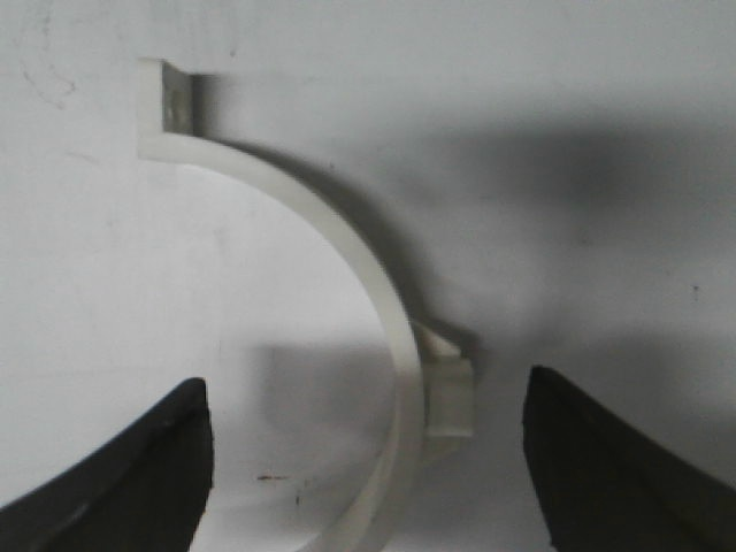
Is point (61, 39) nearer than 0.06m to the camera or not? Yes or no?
no

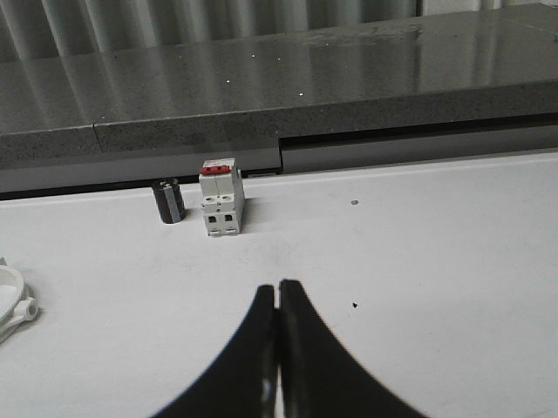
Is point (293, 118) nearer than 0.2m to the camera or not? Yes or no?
no

